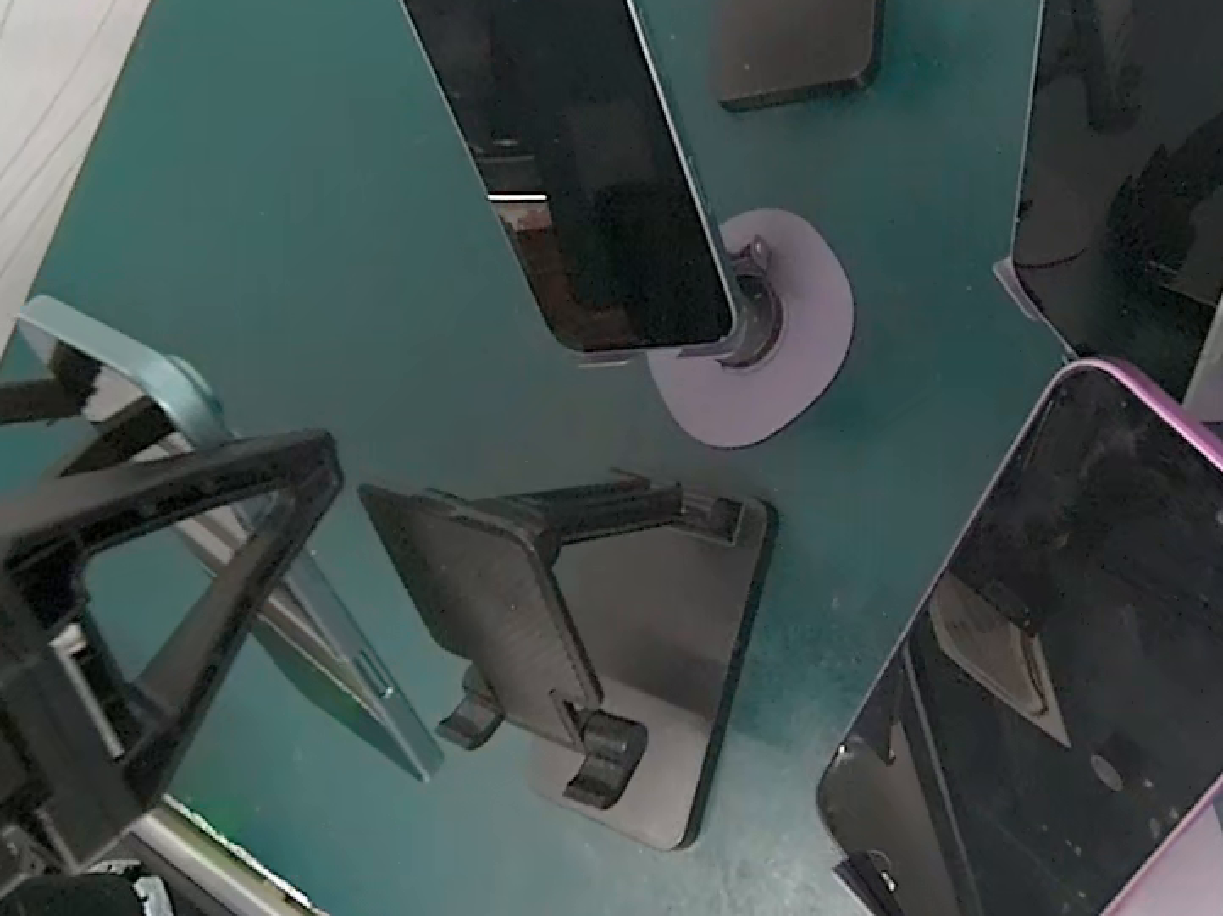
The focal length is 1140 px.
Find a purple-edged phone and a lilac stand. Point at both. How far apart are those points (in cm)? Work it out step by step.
Purple-edged phone: pixel (1137, 608), depth: about 22.3 cm
Lilac stand: pixel (730, 403), depth: about 41.8 cm
Gap in the image plane: about 9.5 cm
Depth gap = 41.8 - 22.3 = 19.5 cm
Distance = sqrt(gap in the image plane^2 + depth gap^2) = sqrt(9.5^2 + 19.5^2) = 21.7 cm
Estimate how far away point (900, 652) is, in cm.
26.9
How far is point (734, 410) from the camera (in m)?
0.417
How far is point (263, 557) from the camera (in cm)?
24.0
